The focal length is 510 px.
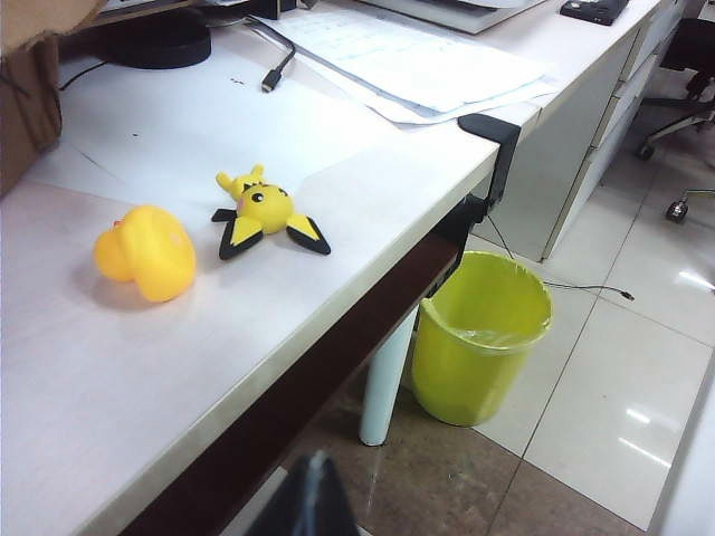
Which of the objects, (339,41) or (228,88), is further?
(339,41)

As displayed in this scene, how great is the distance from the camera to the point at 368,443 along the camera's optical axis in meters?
1.020

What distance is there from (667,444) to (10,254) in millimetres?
1240

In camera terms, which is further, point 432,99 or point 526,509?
point 526,509

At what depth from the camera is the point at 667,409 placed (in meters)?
1.174

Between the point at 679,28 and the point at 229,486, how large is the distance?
221.1cm

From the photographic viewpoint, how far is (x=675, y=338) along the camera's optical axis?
134.7cm

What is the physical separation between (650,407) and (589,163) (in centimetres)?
62.9

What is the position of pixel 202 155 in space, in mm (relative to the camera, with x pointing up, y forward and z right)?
(83, 371, -120)

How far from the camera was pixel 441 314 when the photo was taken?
3.632ft

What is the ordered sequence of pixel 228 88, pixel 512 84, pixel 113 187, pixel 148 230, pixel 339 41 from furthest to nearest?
pixel 339 41
pixel 512 84
pixel 228 88
pixel 113 187
pixel 148 230

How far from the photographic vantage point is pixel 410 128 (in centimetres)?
43.6

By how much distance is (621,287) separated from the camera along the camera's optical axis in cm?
149.2

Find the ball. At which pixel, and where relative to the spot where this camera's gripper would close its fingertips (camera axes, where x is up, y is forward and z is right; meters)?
(144, 251), offset (0.046, 0.144, -0.095)

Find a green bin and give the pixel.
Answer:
(479,334)

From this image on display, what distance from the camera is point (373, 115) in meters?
0.449

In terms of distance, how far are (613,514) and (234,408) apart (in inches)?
39.16

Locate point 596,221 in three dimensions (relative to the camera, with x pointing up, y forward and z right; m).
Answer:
(0.163, 1.742, 0.783)

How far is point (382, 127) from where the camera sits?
0.433 meters
